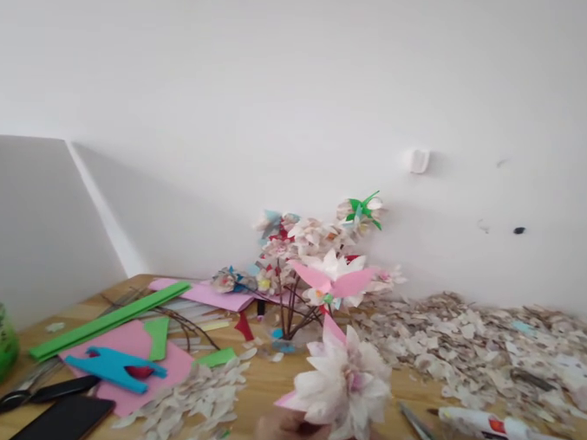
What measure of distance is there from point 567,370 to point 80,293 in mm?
1080

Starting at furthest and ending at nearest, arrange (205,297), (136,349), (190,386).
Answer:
(205,297) → (136,349) → (190,386)

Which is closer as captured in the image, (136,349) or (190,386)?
(190,386)

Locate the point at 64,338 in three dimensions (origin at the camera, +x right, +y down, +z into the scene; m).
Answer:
(-0.380, 0.265, 0.552)

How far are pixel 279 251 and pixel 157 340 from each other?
27.8 centimetres

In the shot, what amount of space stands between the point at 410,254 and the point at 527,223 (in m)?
0.258

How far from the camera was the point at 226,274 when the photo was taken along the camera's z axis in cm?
64.0

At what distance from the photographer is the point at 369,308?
0.615m

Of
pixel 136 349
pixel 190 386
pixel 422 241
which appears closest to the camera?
pixel 190 386

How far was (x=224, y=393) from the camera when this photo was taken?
16.60 inches

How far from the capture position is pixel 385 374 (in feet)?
0.783

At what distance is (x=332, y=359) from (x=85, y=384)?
424 mm

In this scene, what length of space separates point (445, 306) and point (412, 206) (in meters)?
0.302

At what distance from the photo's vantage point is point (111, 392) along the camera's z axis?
0.433m

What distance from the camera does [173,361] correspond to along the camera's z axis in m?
0.483

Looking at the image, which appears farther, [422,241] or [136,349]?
[422,241]

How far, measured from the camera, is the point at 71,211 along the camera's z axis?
0.760 metres

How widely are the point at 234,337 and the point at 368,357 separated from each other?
1.206 ft

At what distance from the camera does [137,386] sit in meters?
0.433

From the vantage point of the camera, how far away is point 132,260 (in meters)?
0.798

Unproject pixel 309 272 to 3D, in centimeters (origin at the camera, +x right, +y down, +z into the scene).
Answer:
(1.7, 6.7, 27.0)

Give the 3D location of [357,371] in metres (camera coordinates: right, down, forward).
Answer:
(0.053, 0.162, 0.225)

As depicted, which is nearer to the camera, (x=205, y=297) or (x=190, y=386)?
(x=190, y=386)
